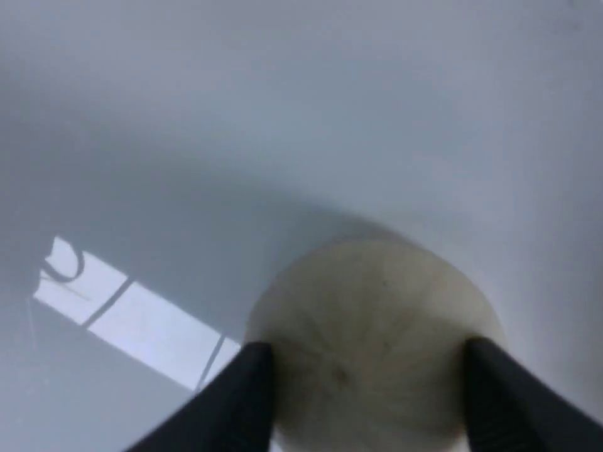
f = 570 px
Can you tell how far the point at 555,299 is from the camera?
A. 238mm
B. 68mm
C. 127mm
C.
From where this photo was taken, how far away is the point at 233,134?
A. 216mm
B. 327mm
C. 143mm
C.
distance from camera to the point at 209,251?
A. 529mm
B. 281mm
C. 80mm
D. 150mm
D.
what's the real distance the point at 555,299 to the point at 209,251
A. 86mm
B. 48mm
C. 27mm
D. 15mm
A.
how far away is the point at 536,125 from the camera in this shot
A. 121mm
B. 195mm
A.
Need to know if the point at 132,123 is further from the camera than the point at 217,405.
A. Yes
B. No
A.
